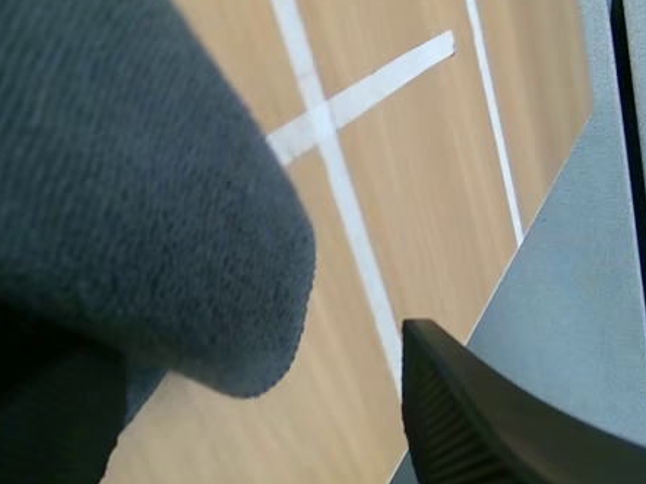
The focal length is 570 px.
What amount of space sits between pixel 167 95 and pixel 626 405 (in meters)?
0.78

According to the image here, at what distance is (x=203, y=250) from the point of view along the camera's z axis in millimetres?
113

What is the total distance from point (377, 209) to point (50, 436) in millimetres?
159

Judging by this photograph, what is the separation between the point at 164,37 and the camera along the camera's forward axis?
4.17 inches

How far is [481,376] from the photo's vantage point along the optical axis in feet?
0.29

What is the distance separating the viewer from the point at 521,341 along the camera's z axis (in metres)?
0.76

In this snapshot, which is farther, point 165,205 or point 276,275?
point 276,275

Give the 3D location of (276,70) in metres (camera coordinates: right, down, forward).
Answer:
(-0.015, -0.055, 0.180)

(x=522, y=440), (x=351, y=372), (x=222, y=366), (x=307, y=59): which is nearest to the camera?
(x=522, y=440)

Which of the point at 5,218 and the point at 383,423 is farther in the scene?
the point at 383,423

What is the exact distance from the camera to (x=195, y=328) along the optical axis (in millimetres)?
116

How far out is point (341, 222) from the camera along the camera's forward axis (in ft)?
0.69

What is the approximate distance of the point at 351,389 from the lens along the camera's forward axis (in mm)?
215

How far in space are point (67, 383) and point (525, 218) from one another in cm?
33.7

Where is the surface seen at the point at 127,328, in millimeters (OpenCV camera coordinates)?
(-36, 16, 106)

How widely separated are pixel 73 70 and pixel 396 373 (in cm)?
18.9

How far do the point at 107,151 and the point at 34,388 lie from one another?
38 mm

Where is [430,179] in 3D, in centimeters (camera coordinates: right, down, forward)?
(5.1, -3.0, 26.9)

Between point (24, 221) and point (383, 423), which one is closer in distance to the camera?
point (24, 221)

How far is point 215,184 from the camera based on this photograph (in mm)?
116

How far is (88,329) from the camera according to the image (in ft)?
0.34

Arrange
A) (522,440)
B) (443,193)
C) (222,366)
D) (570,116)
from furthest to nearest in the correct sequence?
(570,116), (443,193), (222,366), (522,440)

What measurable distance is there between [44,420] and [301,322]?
0.231 feet
